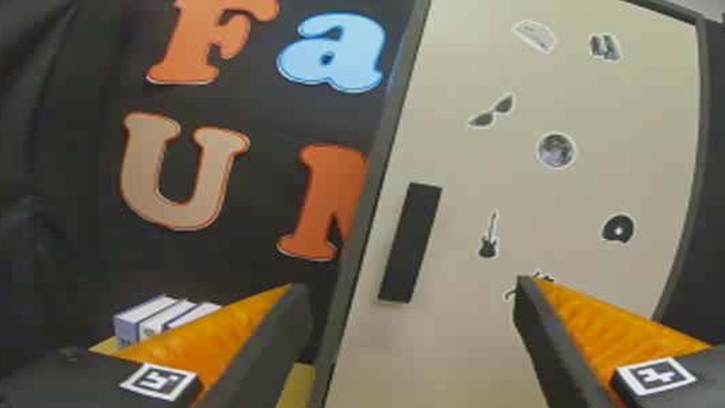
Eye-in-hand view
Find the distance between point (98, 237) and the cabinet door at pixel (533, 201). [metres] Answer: 1.070 metres.
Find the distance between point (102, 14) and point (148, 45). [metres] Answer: 0.243 metres.
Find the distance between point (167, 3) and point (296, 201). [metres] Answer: 0.741 metres.
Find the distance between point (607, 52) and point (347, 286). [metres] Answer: 0.507 metres.
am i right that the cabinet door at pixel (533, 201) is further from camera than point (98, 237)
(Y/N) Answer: N.
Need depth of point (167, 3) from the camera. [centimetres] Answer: 104.7 centimetres.
